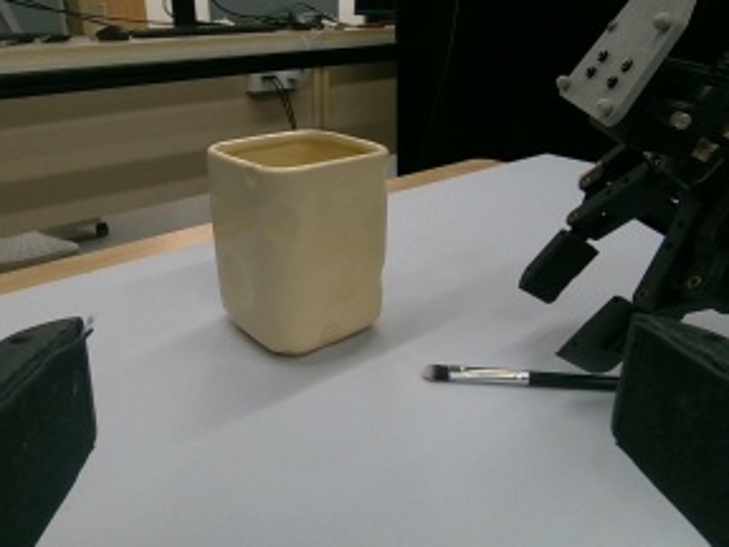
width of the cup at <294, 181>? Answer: 9.4 cm
